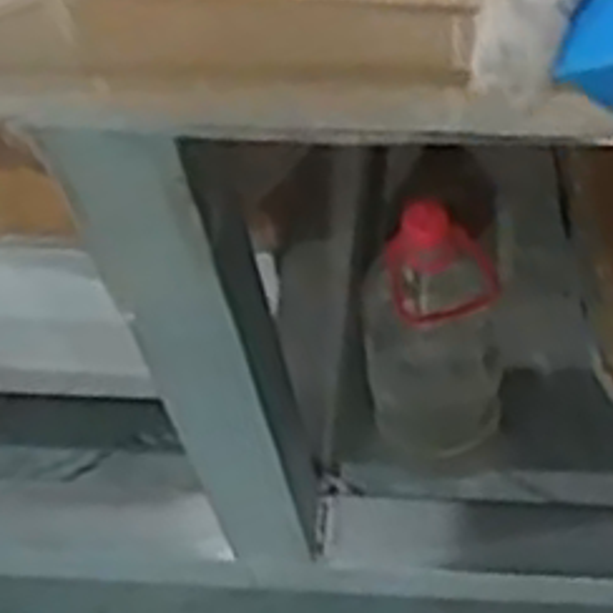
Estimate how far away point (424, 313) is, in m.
0.971
